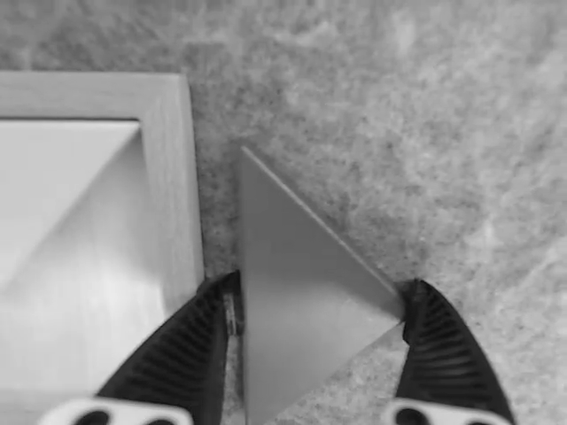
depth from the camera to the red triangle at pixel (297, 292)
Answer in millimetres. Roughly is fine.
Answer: approximately 108 millimetres
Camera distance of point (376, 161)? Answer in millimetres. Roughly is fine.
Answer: approximately 103 millimetres
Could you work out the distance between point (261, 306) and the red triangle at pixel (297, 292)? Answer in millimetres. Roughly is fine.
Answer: approximately 11 millimetres
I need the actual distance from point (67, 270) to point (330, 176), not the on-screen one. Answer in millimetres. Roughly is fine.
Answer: approximately 81 millimetres
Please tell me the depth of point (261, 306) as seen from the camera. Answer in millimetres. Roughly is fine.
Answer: approximately 110 millimetres
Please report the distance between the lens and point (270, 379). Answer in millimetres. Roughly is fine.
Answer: approximately 120 millimetres
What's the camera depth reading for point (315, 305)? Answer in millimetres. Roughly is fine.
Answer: approximately 110 millimetres
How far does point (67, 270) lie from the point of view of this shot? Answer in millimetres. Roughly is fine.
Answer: approximately 117 millimetres
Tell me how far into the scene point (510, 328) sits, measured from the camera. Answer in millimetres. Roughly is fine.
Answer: approximately 120 millimetres
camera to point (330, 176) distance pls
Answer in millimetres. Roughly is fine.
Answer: approximately 105 millimetres
